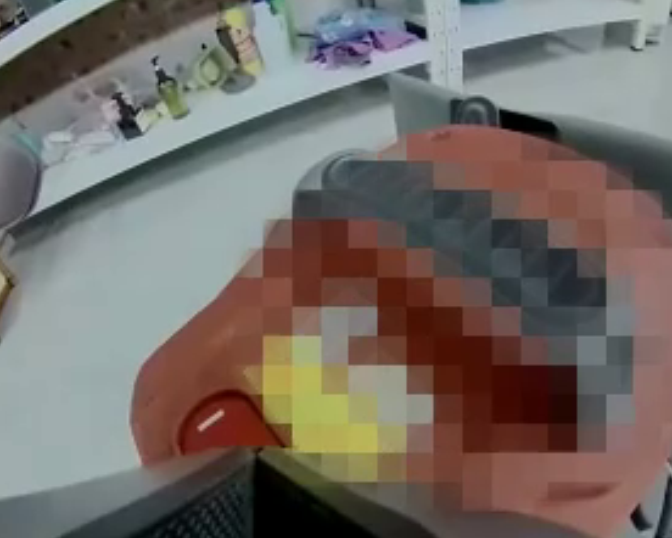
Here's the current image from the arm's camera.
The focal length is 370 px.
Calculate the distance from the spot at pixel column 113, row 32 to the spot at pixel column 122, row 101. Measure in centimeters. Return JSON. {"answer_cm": 54.2}
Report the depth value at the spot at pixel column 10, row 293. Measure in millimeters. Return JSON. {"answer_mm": 839}
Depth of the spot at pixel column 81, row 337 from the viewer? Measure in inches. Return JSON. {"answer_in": 27.3}
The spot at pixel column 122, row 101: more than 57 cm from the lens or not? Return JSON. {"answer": true}
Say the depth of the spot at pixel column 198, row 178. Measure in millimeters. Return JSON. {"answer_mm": 1011}
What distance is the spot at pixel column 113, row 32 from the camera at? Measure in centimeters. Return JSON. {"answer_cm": 108.2}
